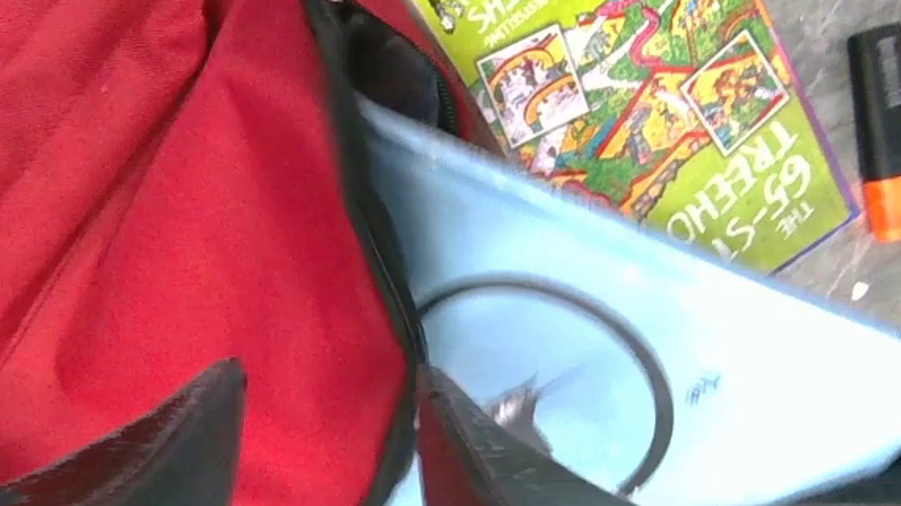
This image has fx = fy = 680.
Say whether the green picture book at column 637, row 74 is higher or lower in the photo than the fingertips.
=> Higher.
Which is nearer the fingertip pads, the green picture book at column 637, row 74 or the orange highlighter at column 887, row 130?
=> The green picture book.
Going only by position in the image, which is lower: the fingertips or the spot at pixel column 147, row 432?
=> The spot at pixel column 147, row 432.
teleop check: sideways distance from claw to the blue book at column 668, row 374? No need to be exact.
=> 10 centimeters right.
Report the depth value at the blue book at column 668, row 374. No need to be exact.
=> 20 centimeters.
